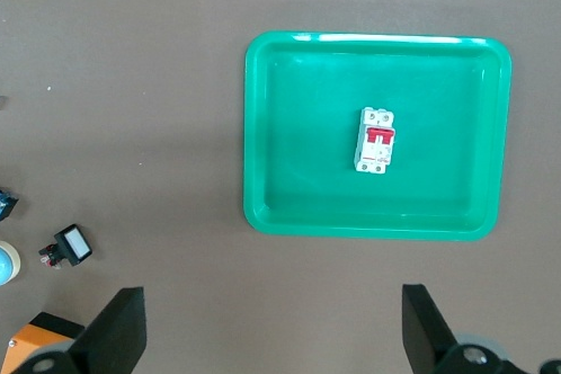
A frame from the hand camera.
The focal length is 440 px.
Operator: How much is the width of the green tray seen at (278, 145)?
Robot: 33.5 cm wide.
